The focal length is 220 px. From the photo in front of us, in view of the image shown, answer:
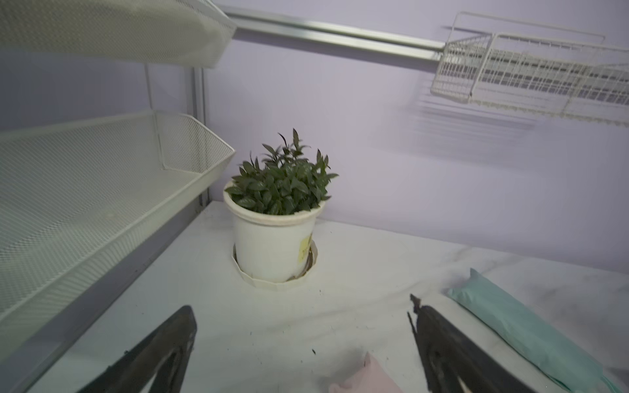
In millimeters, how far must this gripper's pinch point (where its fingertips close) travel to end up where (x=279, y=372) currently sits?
237

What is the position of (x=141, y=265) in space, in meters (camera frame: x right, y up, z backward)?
(-0.285, -0.115, -0.374)

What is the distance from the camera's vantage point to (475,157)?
20.35 inches

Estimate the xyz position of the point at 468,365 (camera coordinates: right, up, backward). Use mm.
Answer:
(47, -48, -66)

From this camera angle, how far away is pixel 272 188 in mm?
312

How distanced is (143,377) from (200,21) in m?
0.28

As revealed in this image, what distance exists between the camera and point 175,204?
0.789ft

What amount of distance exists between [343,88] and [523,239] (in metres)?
0.60

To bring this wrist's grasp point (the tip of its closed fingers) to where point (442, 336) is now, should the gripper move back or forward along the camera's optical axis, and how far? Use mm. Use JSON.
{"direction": "back", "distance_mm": 18}

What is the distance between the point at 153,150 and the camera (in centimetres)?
37.2

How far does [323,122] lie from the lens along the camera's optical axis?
20.23 inches

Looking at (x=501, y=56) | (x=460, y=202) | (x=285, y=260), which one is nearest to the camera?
(x=285, y=260)

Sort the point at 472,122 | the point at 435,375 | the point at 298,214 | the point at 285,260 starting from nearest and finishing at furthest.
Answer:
the point at 435,375 < the point at 298,214 < the point at 285,260 < the point at 472,122

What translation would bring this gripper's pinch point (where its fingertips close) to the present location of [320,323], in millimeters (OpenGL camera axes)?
(17, -134, -238)

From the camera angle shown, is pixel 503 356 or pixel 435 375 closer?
pixel 435 375

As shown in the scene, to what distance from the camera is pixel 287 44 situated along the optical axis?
459 millimetres

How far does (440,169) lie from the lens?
53.3 cm

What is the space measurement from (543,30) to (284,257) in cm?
60.5

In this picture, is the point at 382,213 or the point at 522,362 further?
the point at 382,213

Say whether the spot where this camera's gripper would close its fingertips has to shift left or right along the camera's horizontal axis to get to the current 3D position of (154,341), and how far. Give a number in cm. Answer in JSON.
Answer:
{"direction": "left", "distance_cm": 5.1}

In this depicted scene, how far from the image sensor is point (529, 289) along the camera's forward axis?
463 mm

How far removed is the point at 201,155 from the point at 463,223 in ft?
2.09

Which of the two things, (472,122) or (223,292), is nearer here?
(223,292)

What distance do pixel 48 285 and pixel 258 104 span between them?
1.469 feet

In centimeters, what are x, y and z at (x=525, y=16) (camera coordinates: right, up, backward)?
(39.5, 30.2, -40.3)

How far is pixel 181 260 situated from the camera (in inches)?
15.71

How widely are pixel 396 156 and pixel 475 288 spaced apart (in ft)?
0.95
